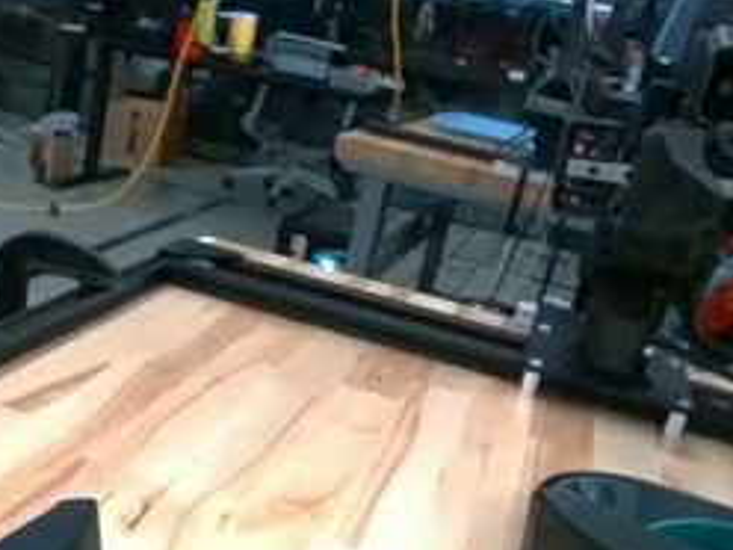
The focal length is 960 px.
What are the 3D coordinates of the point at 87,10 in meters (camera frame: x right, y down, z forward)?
(-1.291, -1.212, 4.379)

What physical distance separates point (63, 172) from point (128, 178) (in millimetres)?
338

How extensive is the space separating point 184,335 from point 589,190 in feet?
0.96

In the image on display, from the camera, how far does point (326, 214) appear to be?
119.18 inches

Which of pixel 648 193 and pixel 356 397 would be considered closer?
pixel 648 193

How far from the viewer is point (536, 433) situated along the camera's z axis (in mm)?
668

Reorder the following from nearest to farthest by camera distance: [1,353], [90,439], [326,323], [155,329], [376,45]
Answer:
[90,439] → [1,353] → [155,329] → [326,323] → [376,45]

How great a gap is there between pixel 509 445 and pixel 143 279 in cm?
32.0

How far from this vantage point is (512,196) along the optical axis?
6.630ft

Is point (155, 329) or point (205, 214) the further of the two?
point (205, 214)

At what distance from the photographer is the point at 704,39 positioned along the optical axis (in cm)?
60.9

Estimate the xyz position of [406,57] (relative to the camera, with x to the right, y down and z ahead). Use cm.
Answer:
(16.1, -100.2, 465.6)

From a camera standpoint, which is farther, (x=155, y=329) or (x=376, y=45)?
(x=376, y=45)

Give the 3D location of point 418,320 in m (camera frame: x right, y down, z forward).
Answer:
(0.040, 0.040, 0.827)

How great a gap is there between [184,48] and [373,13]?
1142 mm

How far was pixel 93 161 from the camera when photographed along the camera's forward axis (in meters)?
4.84

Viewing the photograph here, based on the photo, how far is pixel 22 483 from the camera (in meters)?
0.44

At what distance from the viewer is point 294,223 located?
296.1 centimetres

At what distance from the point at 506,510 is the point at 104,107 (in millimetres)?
4657

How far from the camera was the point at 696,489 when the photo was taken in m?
0.64

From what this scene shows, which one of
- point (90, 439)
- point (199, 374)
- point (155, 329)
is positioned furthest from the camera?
point (155, 329)

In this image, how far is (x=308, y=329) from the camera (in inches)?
30.32

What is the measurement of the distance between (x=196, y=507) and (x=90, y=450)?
0.07m
